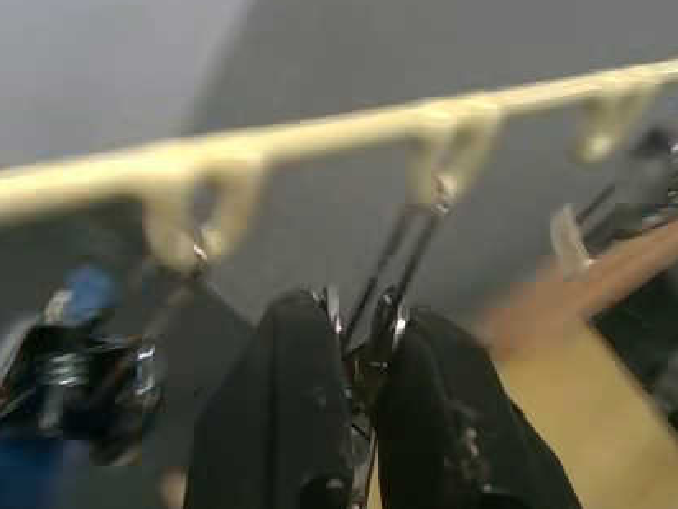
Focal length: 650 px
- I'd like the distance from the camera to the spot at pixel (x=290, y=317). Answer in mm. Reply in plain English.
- Its depth is about 87 mm.
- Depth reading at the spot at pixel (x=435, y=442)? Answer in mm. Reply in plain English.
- Maybe 72 mm.
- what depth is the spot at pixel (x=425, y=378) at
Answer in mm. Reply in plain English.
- It's about 79 mm away.
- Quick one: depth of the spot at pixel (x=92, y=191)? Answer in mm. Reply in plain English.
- The camera is 72 mm from the spot at pixel (x=92, y=191).
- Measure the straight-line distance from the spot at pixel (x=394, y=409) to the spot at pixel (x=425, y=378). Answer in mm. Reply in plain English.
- Close to 8 mm.
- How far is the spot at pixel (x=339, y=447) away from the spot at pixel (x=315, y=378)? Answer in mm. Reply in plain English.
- Looks like 11 mm.
